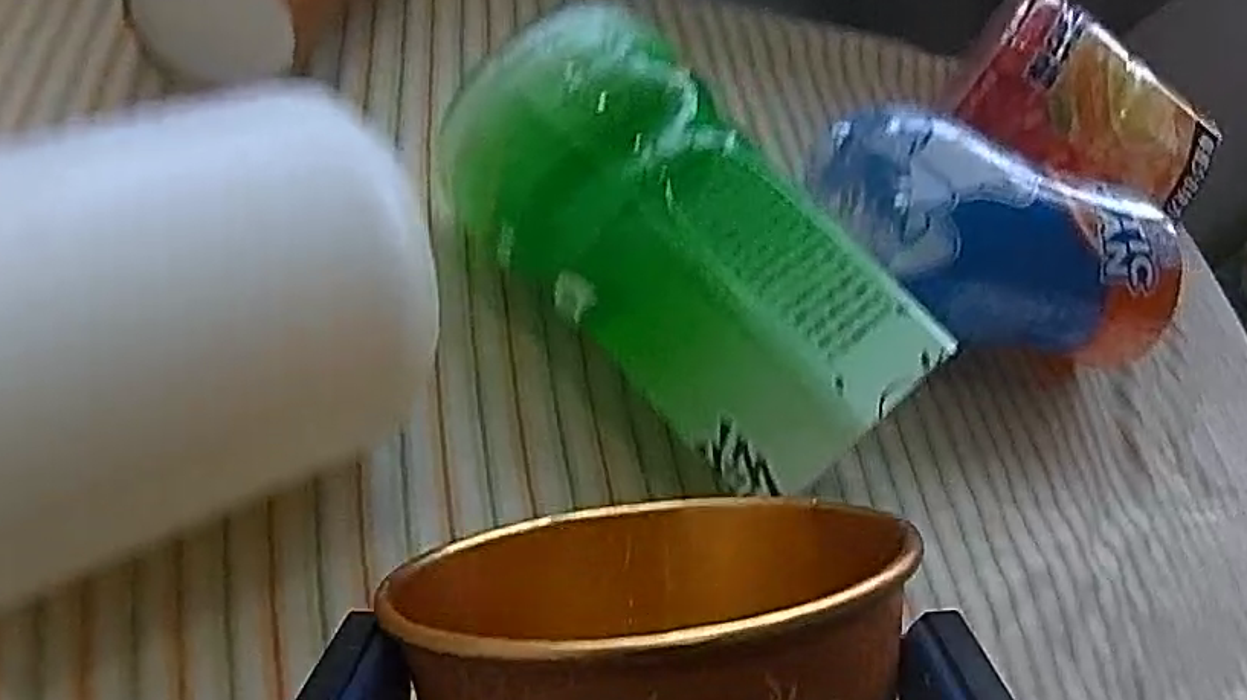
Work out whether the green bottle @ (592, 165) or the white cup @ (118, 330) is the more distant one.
Of the green bottle @ (592, 165) and the white cup @ (118, 330), the one sitting further away is the green bottle.
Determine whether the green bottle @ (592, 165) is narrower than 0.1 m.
yes
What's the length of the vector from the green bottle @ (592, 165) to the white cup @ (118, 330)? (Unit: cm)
In the real scene, the green bottle @ (592, 165) and the white cup @ (118, 330) are separated by 10.5 cm, point to point.
